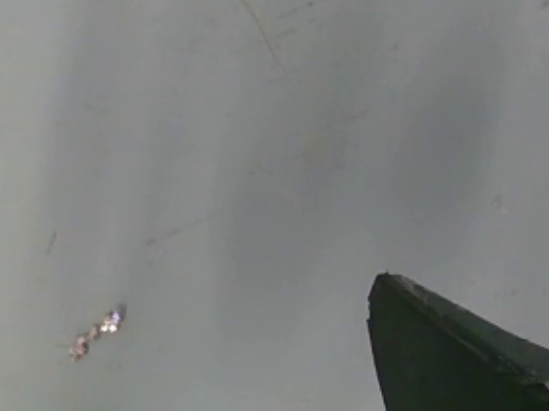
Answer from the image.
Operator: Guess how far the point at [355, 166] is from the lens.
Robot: Looks like 27.2 cm.
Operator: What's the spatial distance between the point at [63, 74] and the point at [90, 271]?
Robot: approx 7.6 cm
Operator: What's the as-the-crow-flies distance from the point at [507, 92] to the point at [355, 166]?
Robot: 5.5 cm or so.
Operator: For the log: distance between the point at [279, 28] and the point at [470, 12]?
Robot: They're about 6.4 cm apart.
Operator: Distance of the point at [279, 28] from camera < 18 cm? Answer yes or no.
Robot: No
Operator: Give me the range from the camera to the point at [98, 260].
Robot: 28.2 cm or so.
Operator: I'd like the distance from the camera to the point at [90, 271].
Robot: It's roughly 28.3 cm from the lens.
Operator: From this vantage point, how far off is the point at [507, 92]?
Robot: It's about 26.6 cm away.
